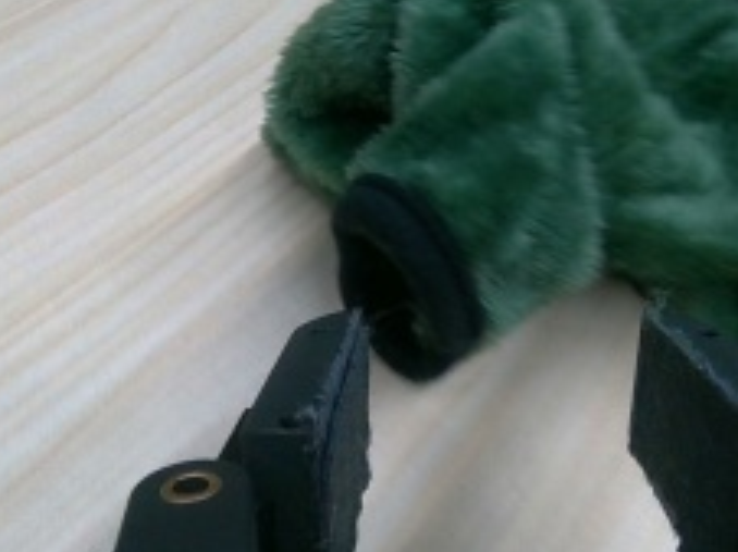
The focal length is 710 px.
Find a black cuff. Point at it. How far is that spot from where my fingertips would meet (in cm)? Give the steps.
Where the fingertips would meet: at (501, 370), depth ≈ 11.4 cm
Black cuff: at (403, 276), depth ≈ 13.8 cm
Forward = object depth − fingertip depth = 13.8 − 11.4 = 2.4 cm
Right of the fingertips ≈ -1.7 cm
Down from the fingertips ≈ -1.7 cm
Straight-line distance = √(forward² + right² + down²) = √(2.4² + (-1.7)² + (-1.7)²) = 3.4 cm
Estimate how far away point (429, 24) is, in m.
0.140
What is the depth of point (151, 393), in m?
0.153
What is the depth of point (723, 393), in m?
0.078
